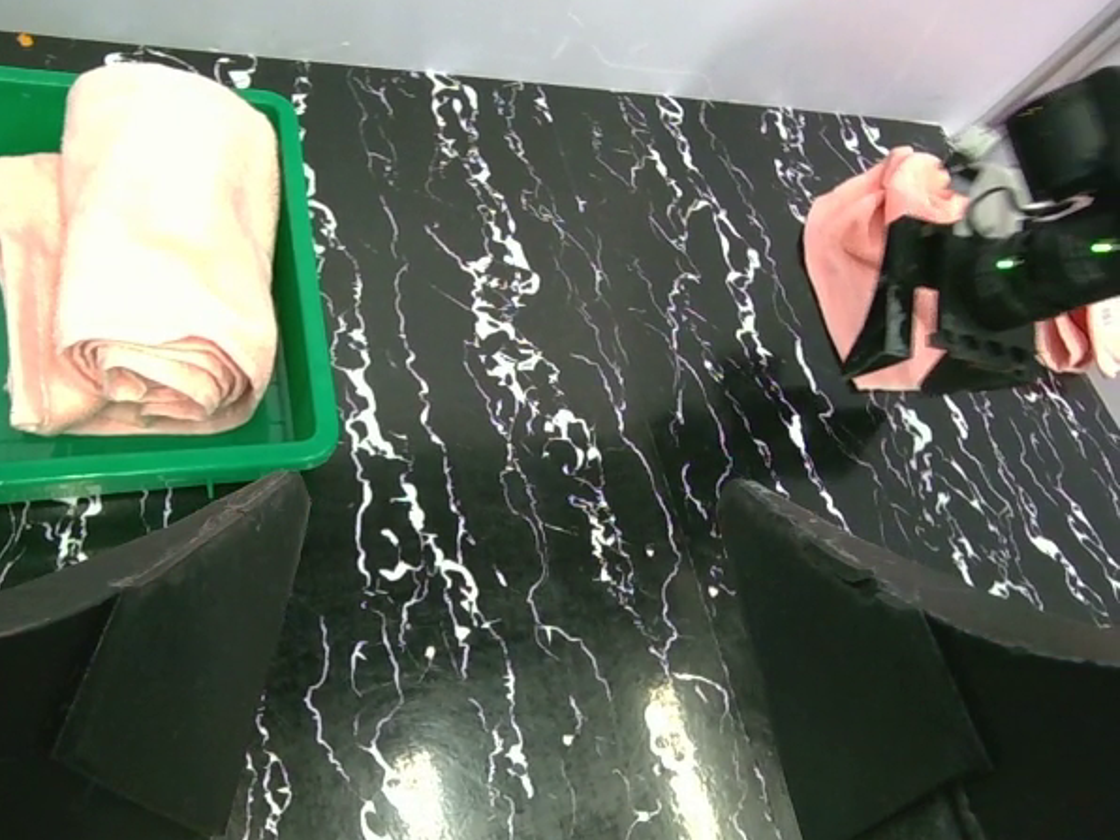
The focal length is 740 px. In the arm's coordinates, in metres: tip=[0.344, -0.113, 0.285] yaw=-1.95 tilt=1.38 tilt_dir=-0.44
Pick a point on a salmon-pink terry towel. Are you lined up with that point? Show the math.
Salmon-pink terry towel: at (128, 239)
Where the gripper would land if lowered vertically: (346, 686)
Error right in the image ≈ -0.135 m
Error up in the image ≈ 0.176 m
Image right, in the arm's axes = (cos(yaw), sin(yaw)) = (cos(-1.95), sin(-1.95)) = (-0.370, -0.929)
Image up, in the arm's axes = (-sin(yaw), cos(yaw)) = (0.929, -0.370)
Move = error right × image right + error up × image up = -0.135 × (-0.370, -0.929) + 0.176 × (0.929, -0.370) = (0.213, 0.060) m
Target = tip + move = (0.344, -0.113) + (0.213, 0.060) = (0.557, -0.053) m
Length of the move = √(0.213² + 0.060²) = 0.221 m
Lined up (within 0.02 m)? 0.221 ≥ 0.02, so no
